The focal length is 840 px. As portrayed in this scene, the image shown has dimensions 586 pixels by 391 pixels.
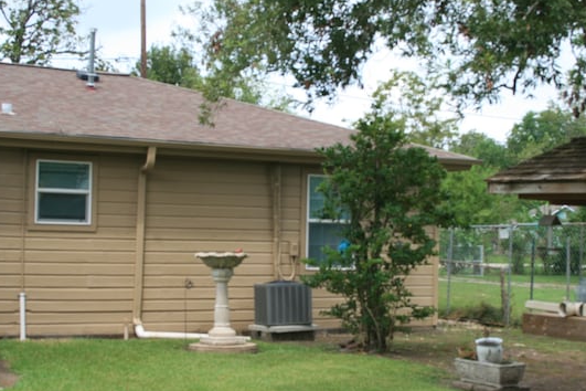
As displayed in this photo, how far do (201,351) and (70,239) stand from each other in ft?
8.48

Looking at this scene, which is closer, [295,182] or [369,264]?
[369,264]

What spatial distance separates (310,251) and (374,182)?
2691 millimetres

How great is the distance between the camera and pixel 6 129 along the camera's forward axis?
34.7 feet

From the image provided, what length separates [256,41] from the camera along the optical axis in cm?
829

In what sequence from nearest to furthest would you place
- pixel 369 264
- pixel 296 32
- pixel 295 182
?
pixel 296 32 → pixel 369 264 → pixel 295 182

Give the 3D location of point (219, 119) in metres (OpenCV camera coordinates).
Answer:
(-1.16, -1.19, 13.18)

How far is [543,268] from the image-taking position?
76.8 ft

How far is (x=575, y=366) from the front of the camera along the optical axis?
10258 mm

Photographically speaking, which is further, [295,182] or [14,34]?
[14,34]

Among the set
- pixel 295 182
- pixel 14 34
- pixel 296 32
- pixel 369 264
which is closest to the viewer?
pixel 296 32

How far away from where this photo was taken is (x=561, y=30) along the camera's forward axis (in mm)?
7563

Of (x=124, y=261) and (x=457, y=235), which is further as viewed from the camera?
(x=457, y=235)

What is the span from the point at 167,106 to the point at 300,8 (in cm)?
546

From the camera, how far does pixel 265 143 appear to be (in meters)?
12.2

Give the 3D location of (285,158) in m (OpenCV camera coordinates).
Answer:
(-0.11, -0.55, 12.42)

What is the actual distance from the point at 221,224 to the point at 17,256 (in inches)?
114

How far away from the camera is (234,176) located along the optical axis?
12.4 m

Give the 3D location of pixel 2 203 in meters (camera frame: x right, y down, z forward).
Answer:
(-3.84, 0.11, 11.09)

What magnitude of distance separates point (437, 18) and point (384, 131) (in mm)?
1977

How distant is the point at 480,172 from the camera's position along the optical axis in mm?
38225

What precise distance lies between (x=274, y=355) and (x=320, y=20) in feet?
13.3

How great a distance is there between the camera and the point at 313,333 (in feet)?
39.9
